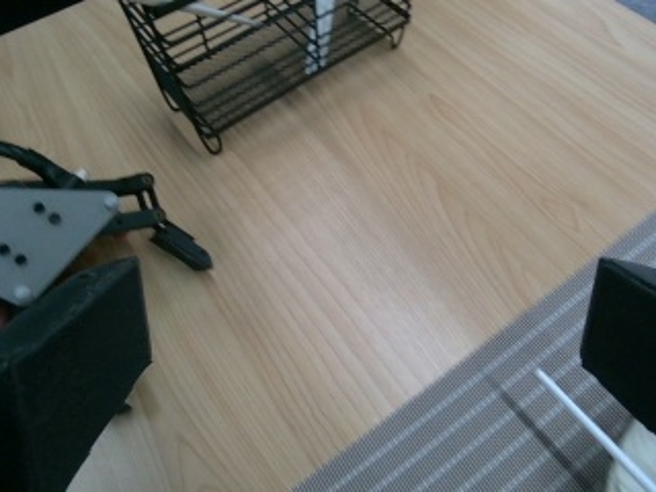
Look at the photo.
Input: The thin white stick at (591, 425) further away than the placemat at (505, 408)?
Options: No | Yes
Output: No
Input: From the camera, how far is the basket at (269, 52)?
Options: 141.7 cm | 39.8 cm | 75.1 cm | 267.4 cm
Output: 39.8 cm
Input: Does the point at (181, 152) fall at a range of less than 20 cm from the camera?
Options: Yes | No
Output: No
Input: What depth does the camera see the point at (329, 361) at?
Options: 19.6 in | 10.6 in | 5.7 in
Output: 10.6 in
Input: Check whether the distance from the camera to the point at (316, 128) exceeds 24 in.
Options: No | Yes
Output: No
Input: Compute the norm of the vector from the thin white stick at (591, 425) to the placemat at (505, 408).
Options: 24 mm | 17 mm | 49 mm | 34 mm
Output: 49 mm
